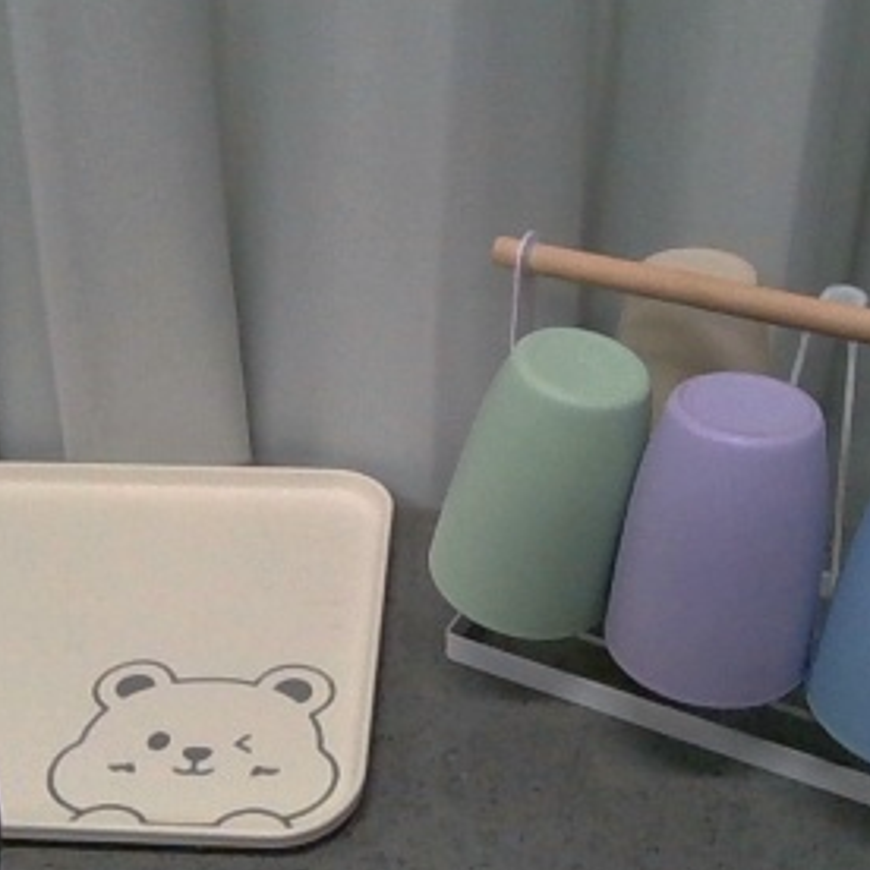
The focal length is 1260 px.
(1) Tell me how long the pale green cup at (527, 534) is, end to end. (Unit: m) Use a full sentence.
Solution: The estimated length of the pale green cup at (527, 534) is 0.124 metres.
(2) Let me know whether the pale green cup at (527, 534) exceeds 0.03 metres in width. (Y/N)
Solution: Y
(3) how far away is the pale green cup at (527, 534) from the camera in this shot
(Unit: m) Use a full sentence.
Solution: Seen from the camera, the pale green cup at (527, 534) lies at a depth of 0.482 metres.
